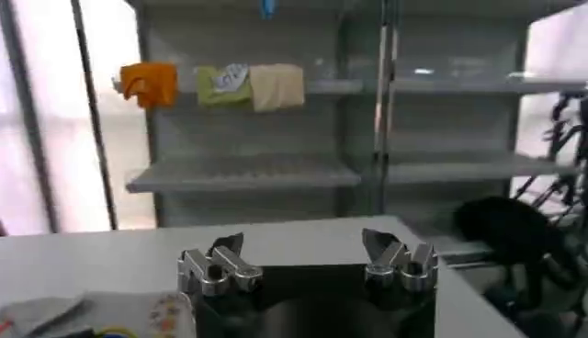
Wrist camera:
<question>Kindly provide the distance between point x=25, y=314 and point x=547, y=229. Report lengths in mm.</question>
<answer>About 1554 mm.</answer>
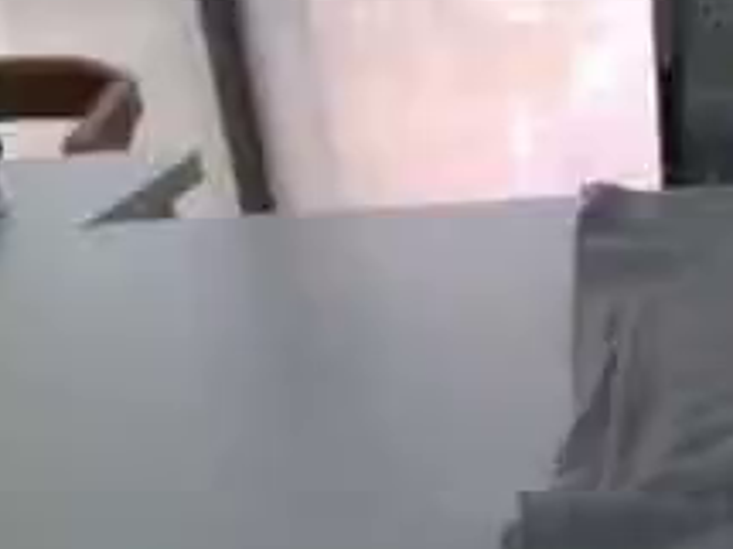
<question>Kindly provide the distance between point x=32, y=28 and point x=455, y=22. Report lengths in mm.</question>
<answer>About 708 mm.</answer>
